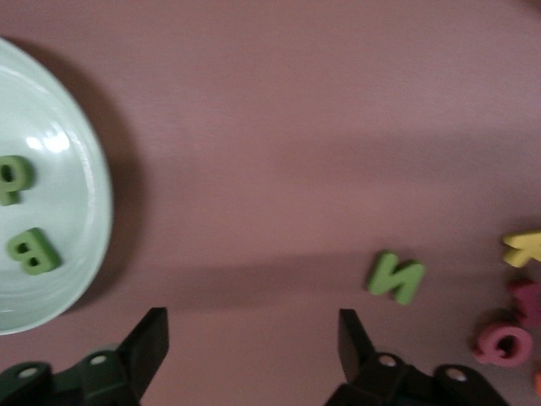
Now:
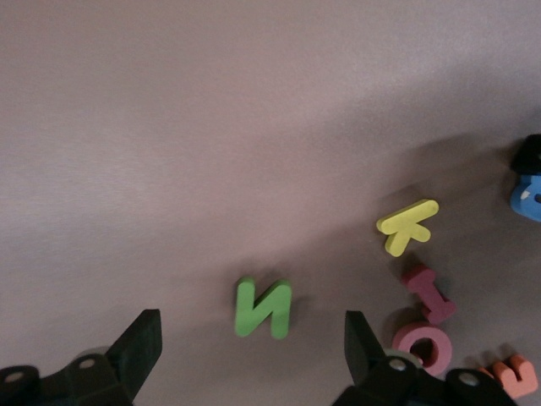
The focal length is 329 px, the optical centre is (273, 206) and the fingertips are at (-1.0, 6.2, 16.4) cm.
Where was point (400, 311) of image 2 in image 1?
[496, 310]
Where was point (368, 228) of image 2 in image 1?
[495, 238]
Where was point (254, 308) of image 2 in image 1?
[391, 275]
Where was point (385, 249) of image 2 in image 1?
[504, 259]
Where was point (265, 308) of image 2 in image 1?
[399, 278]
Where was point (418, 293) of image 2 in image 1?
[520, 300]
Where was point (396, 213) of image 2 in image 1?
[527, 233]
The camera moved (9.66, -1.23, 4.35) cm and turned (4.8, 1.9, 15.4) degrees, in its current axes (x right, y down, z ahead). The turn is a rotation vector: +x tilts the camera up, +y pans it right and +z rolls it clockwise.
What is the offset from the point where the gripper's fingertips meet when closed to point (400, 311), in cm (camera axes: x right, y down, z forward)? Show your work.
Match in image 1: (496, 310)
Lens distortion: small
Corrected for the turn = (496, 310) rotated by (-4.8, -1.9, -15.4) degrees = (508, 276)
Parallax in x = 508 - 400 = 108 px
Pixels from centre = 508 - 273 = 235 px
Depth = (focal length * move right - pixels from centre * move ahead) / parallax = (329 * 9.66 - 235 * 4.35) / 108 = (3178.14 - 1022.25) / 108 = 2155.89 / 108 = 20.0 cm
Right of the camera = (x - centre x) * depth / focal length = (400 - 273) * 20.0 / 329 = 7.7 cm
Down from the camera = (y - centre y) * depth / focal length = (311 - 206) * 20.0 / 329 = 6.4 cm
From the fingertips = (right, down, depth) - fingertips = (7.7, 6.4, 20.0) - (-1.0, 6.2, 16.4) = (8.7, 0.2, 3.6) cm
Is that point where the fingertips would close? no
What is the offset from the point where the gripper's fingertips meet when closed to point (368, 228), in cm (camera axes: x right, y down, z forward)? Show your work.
Match in image 1: (495, 238)
Lens distortion: small
Corrected for the turn = (495, 238) rotated by (-4.8, -1.9, -15.4) degrees = (485, 207)
Parallax in x = 485 - 368 = 117 px
Pixels from centre = 485 - 273 = 212 px
Depth = (focal length * move right - pixels from centre * move ahead) / parallax = (329 * 9.66 - 212 * 4.35) / 117 = (3178.14 - 922.2) / 117 = 2255.94 / 117 = 19.3 cm
Right of the camera = (x - centre x) * depth / focal length = (368 - 273) * 19.3 / 329 = 5.6 cm
Down from the camera = (y - centre y) * depth / focal length = (228 - 206) * 19.3 / 329 = 1.3 cm
From the fingertips = (right, down, depth) - fingertips = (5.6, 1.3, 19.3) - (-1.0, 6.2, 16.4) = (6.6, -4.9, 2.9) cm
Is that point where the fingertips would close? no
